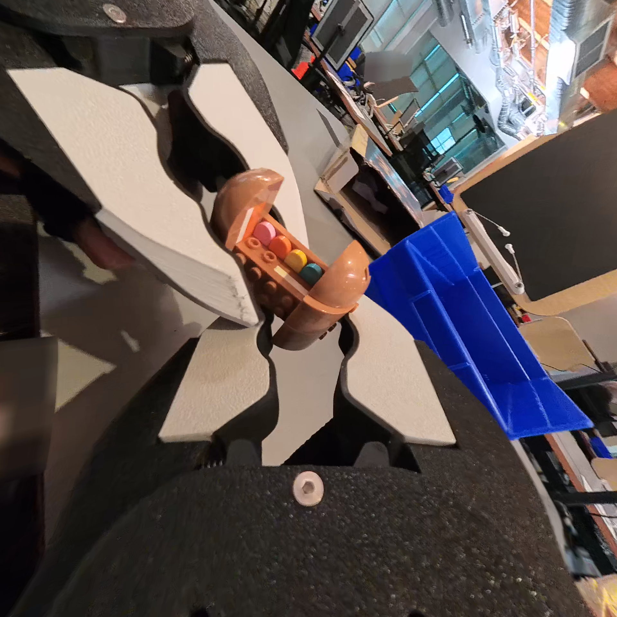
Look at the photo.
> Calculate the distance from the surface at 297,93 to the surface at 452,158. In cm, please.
344 cm
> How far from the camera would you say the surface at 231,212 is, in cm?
9 cm
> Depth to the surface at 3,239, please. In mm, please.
137 mm
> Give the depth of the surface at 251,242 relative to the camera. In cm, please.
10 cm
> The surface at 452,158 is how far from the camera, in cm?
326 cm
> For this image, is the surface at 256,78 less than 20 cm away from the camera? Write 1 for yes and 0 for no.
1
